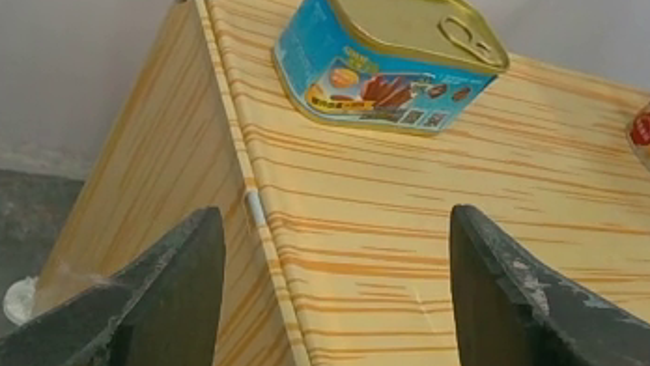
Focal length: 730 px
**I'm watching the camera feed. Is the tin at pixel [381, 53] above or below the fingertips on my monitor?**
Above.

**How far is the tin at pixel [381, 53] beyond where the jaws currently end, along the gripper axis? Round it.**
5 inches.

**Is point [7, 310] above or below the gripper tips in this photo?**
Below.

